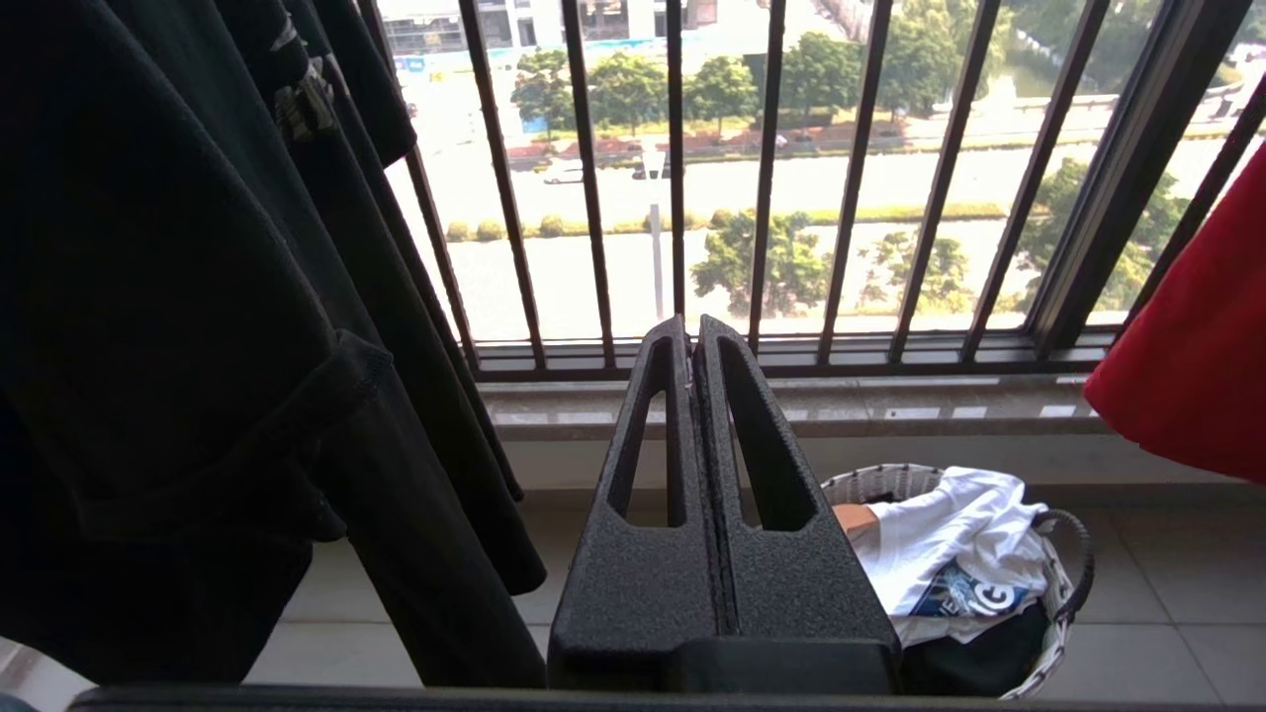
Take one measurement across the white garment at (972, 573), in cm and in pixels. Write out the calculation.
True span ≈ 18.9 cm
Edge pixels: (931, 491), (997, 622)
Span in the image = √((997 − 931)² + (622 − 491)²) = 147 px
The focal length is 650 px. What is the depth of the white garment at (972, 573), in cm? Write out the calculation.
Distance = focal length × true span ÷ span in the image = 650 × 18.9 ÷ 147 = 83.6 cm
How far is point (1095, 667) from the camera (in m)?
1.109
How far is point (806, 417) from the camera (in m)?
1.191
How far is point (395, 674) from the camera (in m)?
1.156
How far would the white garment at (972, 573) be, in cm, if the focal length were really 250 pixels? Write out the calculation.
Distance = focal length × true span ÷ span in the image = 250 × 18.9 ÷ 147 = 32.1 cm
